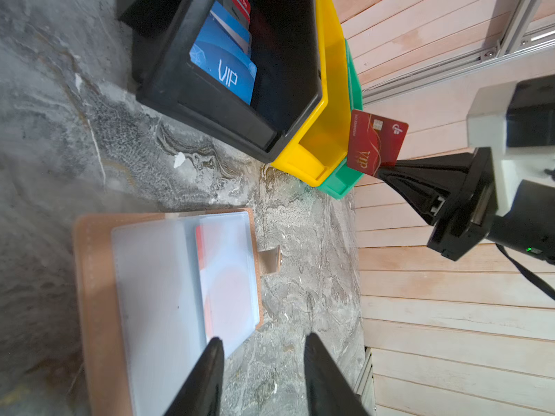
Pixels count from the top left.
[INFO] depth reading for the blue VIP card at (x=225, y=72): 0.18 meters
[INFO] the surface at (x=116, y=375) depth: 0.10 meters
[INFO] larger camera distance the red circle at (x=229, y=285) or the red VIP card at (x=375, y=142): the red VIP card
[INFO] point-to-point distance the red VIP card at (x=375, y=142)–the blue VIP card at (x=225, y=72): 0.17 meters
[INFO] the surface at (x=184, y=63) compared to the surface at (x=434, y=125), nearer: the surface at (x=184, y=63)
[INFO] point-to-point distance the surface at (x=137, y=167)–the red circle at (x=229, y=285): 0.10 meters
